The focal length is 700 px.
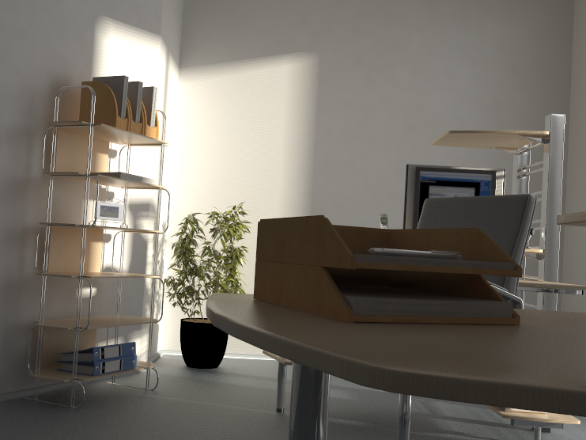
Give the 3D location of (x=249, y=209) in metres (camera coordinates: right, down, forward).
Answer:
(-0.33, -0.08, 5.28)

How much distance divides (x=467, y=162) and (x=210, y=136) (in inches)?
77.2

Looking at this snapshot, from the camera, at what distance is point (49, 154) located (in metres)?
3.71

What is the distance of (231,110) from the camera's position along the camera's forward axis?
5314 millimetres

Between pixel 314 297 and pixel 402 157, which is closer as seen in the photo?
pixel 314 297

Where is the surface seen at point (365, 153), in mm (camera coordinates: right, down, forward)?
(553, -501, 5319)

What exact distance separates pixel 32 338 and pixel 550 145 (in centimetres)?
280

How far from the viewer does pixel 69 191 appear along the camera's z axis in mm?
3845

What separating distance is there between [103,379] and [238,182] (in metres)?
1.84

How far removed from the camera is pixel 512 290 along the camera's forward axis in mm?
2287

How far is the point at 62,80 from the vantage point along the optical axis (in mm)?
3776

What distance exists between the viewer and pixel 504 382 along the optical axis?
16.6 inches

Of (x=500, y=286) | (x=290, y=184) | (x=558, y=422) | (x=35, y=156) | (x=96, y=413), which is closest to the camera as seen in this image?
(x=500, y=286)

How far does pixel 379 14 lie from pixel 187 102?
5.30 ft

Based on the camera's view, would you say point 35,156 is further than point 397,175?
No

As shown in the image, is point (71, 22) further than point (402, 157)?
No

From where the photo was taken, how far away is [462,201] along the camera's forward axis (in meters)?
2.57

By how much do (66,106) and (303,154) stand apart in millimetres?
1991

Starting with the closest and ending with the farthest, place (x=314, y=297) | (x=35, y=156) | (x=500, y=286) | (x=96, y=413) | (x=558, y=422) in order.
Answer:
1. (x=314, y=297)
2. (x=500, y=286)
3. (x=558, y=422)
4. (x=96, y=413)
5. (x=35, y=156)

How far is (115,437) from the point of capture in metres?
2.91

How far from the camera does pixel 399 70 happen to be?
5.35m

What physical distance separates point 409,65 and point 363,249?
4.51 meters

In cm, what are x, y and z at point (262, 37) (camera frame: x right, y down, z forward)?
(-23, -138, 535)
